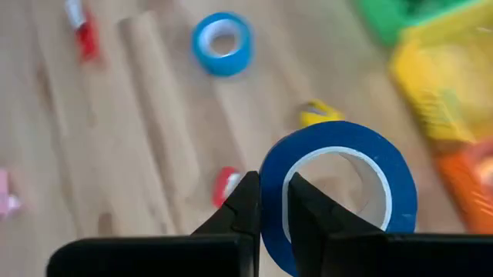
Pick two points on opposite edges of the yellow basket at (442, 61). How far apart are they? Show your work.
Physical size ≈ 11.1 cm
Opposite edges: (442, 15), (442, 139)
Size in the image = 139 - 15 = 124 px
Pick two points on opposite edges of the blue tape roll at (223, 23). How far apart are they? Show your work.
Physical size ≈ 6.2 cm
Opposite edges: (192, 44), (251, 44)
Size in the image = 251 - 192 = 59 px
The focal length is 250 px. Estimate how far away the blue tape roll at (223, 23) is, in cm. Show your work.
Distance = focal length · physical size / size in the image = 250 · 6.2 / 59 = 26.3 cm
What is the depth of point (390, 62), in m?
0.271
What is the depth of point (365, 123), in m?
0.261
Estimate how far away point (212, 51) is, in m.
0.283
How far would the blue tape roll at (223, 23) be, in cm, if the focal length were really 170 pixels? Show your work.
Distance = focal length · physical size / size in the image = 170 · 6.2 / 59 = 17.9 cm
